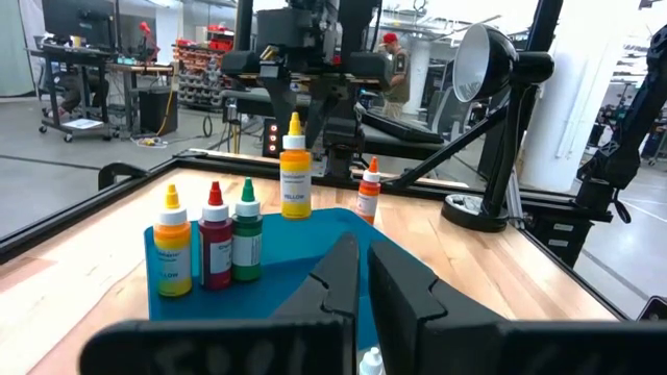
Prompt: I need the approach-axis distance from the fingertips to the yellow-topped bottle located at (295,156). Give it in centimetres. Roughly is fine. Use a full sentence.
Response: Counting only the direction the gripper points, the yellow-topped bottle located at (295,156) is ahead of the jaw tips by 27 centimetres.

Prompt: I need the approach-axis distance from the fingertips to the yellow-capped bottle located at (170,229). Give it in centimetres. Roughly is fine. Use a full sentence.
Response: Counting only the direction the gripper points, the yellow-capped bottle located at (170,229) is ahead of the jaw tips by 21 centimetres.

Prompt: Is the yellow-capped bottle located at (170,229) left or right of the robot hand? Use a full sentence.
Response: Aligning the TCP with the yellow-capped bottle located at (170,229) requires a shift to the left.

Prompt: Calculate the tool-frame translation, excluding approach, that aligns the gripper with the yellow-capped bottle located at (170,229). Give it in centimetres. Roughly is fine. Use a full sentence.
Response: Aligning the claw with the yellow-capped bottle located at (170,229) in the end effector's frame takes 18 centimetres to the left and 10 centimetres down.

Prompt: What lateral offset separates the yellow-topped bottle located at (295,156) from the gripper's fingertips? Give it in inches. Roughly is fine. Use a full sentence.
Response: The lateral move that lines the hand up with the yellow-topped bottle located at (295,156) is 2 inches to the left.

